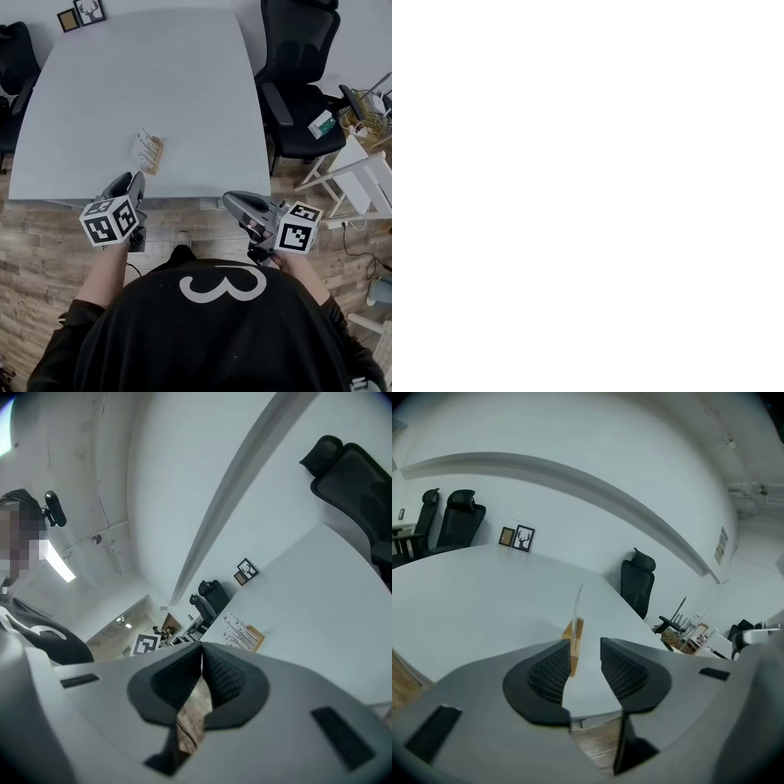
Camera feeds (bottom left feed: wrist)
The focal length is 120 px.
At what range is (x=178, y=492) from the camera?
944 millimetres

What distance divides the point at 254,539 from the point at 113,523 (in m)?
2.359

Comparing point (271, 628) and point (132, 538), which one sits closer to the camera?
point (271, 628)

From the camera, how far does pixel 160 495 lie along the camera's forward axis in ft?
3.620

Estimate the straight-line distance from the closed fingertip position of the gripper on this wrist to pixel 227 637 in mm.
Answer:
252

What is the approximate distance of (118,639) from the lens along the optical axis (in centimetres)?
486.3

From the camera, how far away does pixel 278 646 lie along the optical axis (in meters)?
0.229

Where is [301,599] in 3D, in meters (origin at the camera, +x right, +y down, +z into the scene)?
(0.314, 0.037, 0.267)

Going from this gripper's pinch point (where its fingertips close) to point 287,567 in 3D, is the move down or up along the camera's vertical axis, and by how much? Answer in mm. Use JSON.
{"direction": "up", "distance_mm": 163}

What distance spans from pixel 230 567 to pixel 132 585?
2.811m

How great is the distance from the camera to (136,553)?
8.431ft

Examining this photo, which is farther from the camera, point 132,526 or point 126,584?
point 126,584

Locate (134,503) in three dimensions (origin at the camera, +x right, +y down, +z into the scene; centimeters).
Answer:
(-100.3, -133.0, 149.6)

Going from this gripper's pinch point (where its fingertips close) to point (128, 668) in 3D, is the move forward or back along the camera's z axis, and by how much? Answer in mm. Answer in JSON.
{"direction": "back", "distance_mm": 46}

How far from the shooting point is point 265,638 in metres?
0.293

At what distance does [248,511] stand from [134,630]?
6.328 m

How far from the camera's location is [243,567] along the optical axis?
1.130 meters

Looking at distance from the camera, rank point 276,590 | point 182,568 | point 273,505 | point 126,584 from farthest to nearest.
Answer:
point 126,584, point 182,568, point 273,505, point 276,590

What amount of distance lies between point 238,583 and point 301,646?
1191 millimetres

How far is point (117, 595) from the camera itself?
9.132 feet

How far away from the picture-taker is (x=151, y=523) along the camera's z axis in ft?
4.982

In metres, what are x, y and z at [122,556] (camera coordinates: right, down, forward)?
(-1.830, -0.772, 2.581)

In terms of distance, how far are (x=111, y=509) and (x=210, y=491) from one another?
72.19 inches

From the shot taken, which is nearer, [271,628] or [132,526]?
[271,628]

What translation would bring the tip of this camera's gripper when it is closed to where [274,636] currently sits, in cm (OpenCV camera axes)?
(21.3, 8.5, 15.9)

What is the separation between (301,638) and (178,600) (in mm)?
2718

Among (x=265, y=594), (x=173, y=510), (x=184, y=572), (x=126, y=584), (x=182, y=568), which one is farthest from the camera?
(x=126, y=584)
